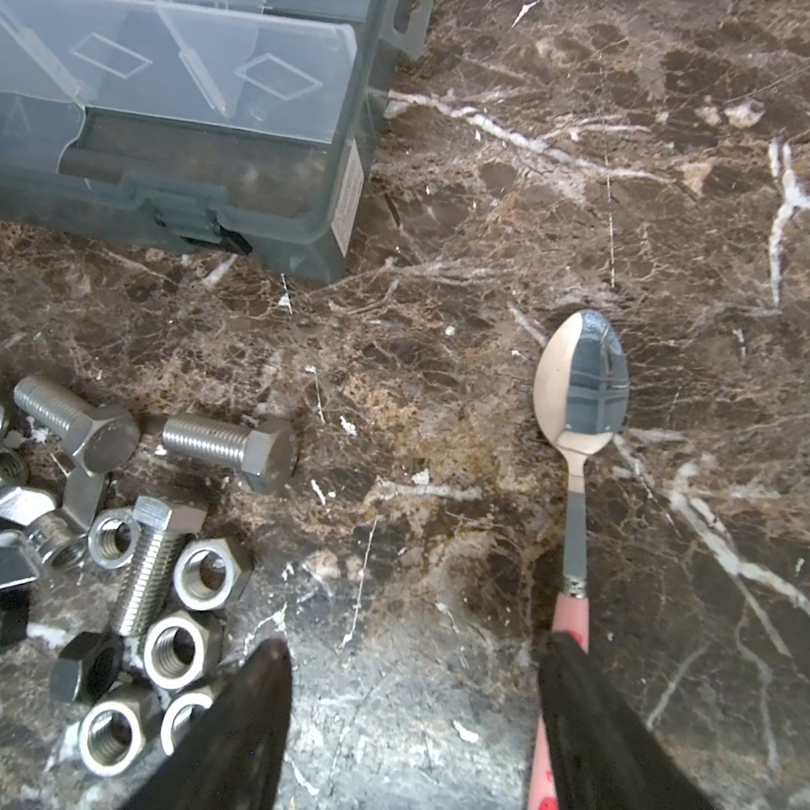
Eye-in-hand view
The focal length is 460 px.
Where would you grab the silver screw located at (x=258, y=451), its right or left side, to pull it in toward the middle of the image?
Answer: Right.
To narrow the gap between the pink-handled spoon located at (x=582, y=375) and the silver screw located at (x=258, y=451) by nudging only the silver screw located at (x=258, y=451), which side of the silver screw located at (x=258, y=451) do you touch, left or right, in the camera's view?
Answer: Left.
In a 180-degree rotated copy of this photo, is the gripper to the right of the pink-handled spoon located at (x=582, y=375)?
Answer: Yes.
